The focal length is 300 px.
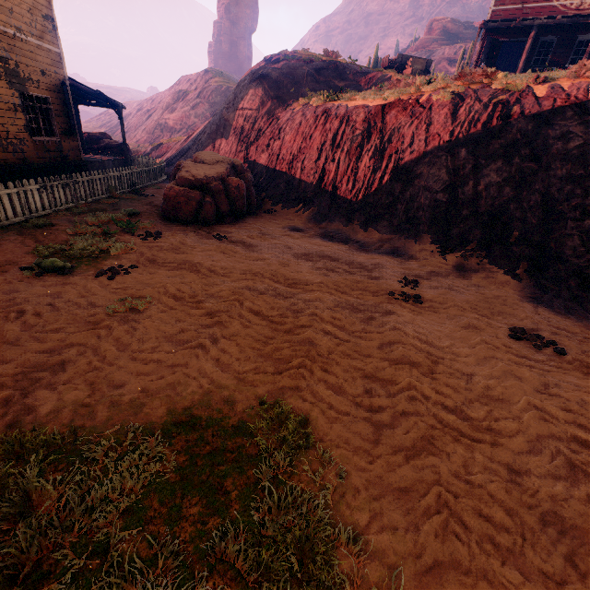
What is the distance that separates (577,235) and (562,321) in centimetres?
333

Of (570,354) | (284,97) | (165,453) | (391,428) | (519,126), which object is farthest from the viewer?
(284,97)

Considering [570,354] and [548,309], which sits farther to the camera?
[548,309]

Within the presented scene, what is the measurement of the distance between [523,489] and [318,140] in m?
13.4

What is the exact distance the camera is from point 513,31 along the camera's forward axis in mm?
20016

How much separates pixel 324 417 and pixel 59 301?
445 cm

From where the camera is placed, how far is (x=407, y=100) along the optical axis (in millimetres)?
11672

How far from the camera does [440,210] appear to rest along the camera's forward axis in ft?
31.6

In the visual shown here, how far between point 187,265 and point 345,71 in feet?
66.0

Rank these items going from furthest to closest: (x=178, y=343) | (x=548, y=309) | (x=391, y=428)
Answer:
(x=548, y=309) → (x=178, y=343) → (x=391, y=428)

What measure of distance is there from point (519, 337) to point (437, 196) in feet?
20.6

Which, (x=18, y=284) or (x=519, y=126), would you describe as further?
(x=519, y=126)

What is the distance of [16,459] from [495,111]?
44.9 ft

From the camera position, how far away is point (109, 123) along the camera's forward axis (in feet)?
210

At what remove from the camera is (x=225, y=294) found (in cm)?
541

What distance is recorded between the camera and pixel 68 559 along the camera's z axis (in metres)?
1.86

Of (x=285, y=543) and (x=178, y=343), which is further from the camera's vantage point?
(x=178, y=343)

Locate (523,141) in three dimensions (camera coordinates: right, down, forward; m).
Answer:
(6.93, -4.66, 8.96)

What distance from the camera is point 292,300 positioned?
17.7 feet

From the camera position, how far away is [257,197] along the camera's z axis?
12.6m

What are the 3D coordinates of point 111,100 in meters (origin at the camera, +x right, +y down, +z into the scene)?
(-9.41, -9.93, 15.09)

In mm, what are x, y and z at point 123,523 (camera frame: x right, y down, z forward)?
(-1224, 1633, 2111)

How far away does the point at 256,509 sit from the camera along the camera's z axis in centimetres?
229
